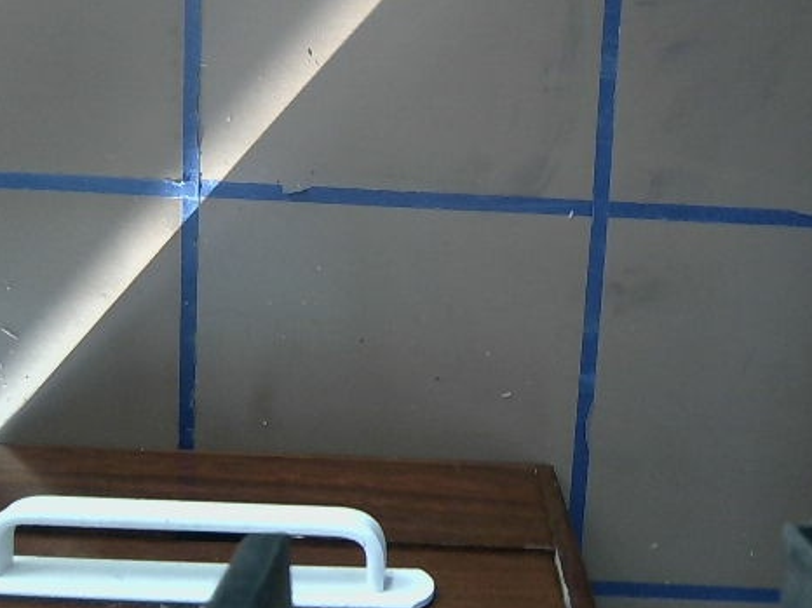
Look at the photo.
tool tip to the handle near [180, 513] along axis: 16.0 cm
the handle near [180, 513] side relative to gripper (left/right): left
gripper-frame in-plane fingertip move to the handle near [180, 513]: left 13.1 cm; down 6.5 cm
